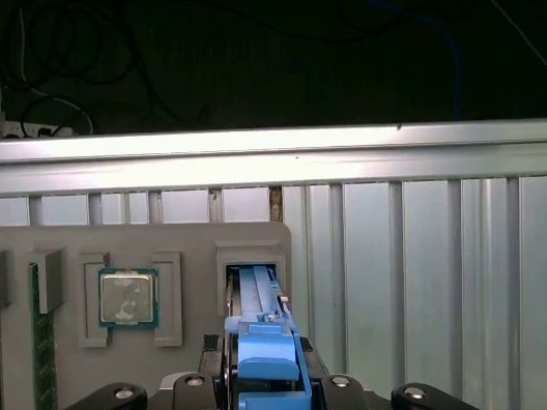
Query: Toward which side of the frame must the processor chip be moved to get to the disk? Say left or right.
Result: right
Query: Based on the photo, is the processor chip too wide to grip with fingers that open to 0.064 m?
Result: No.
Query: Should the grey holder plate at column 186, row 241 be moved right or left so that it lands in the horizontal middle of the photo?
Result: right
